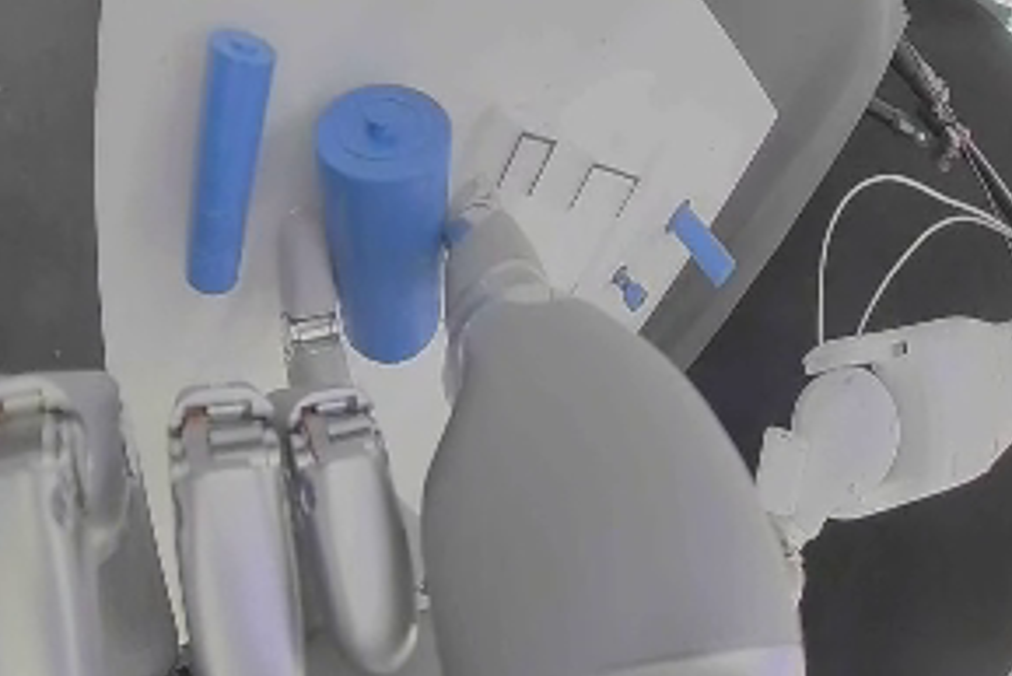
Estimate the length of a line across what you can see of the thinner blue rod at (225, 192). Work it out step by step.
Actual size: about 5.1 cm
Edges: (214, 293), (243, 32)
Apparent size = sqrt((243 - 214)^2 + (293 - 32)^2) = 263 px
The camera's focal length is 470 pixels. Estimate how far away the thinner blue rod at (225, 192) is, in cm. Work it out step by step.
Distance = focal length * actual size / apparent size = 470 * 5.1 / 263 = 9.1 cm
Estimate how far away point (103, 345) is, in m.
0.120
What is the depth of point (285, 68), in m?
0.100
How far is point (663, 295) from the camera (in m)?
0.379
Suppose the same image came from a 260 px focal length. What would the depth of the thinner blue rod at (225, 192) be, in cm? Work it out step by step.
Distance = focal length * actual size / apparent size = 260 * 5.1 / 263 = 5.0 cm
